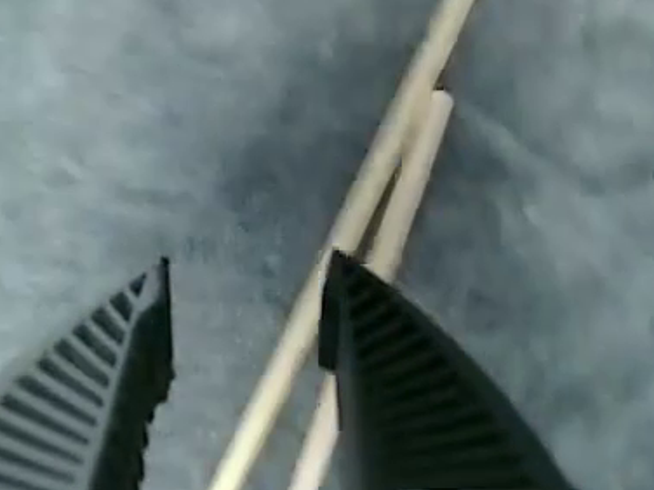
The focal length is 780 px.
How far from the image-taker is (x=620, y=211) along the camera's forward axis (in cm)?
16.7

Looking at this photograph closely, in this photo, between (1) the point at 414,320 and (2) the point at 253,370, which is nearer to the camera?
(1) the point at 414,320

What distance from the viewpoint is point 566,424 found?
0.548 ft

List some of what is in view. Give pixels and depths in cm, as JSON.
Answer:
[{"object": "chopsticks", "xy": [428, 59], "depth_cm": 16.5}]

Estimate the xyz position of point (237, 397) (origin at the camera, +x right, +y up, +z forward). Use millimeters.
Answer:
(-19, -32, 165)

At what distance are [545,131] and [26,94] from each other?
11.1 centimetres

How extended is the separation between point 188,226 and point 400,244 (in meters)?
0.045

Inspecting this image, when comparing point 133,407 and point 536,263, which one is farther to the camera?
point 536,263

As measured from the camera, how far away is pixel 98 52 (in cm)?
16.6

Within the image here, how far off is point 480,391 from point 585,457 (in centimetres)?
7.9

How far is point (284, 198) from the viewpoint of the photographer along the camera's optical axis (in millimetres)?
166

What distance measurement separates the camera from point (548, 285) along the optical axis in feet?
0.547

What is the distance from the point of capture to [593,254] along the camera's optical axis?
16.7 centimetres

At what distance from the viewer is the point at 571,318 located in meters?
0.167

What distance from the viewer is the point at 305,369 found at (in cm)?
16.6

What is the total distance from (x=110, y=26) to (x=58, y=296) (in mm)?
60

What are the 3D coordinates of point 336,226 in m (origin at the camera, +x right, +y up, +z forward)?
(0.002, 0.004, 0.164)
